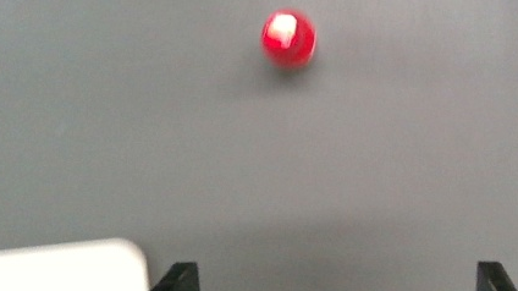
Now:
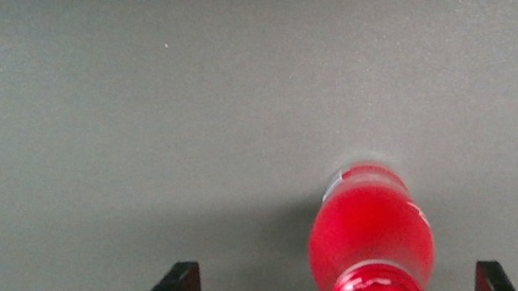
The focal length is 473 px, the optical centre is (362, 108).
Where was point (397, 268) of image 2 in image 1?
moved
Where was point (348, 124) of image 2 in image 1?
[285, 0]
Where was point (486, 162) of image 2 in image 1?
[358, 23]
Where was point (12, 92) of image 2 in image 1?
out of view
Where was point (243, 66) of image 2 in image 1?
out of view
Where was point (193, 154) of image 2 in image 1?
[200, 13]
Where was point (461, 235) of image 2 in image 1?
[344, 62]
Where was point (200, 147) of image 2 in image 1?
[204, 10]
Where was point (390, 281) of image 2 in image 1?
moved
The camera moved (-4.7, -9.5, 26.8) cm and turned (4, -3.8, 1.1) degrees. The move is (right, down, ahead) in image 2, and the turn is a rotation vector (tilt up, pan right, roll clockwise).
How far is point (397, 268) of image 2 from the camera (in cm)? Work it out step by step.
Same point in image 1: it moved, so can't triangulate
Depth ≈ 11.9 cm
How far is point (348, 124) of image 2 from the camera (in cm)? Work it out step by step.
Same point in image 1: (285, 0)
Lens distortion: small
Corrected for the turn = (285, 0) rotated by (-4, 3.8, -1.1) degrees = (316, 36)
Shift in y = 36 - 124 = -88 px
Pixels from centre = 36 - 108 = -72 px
Depth = (focal length · move down - pixels from centre · move ahead) / shift = (473 · (-9.5) - (-72) · 26.8) / (-88) = (-4493.5 - (-1929.6)) / (-88) = -2563.9 / (-88) = 29.1 cm
